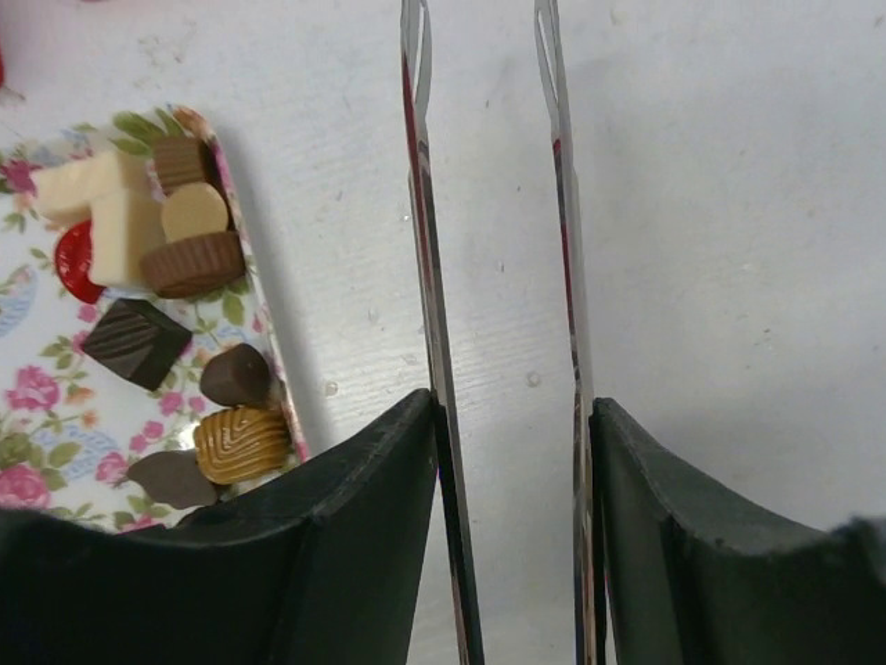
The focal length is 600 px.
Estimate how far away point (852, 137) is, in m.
0.24
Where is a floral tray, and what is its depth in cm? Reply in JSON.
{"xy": [35, 395], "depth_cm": 22.7}
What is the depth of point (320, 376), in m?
0.23
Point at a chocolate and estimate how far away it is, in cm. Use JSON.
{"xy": [136, 344], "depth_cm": 21.5}
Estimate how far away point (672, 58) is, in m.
0.25
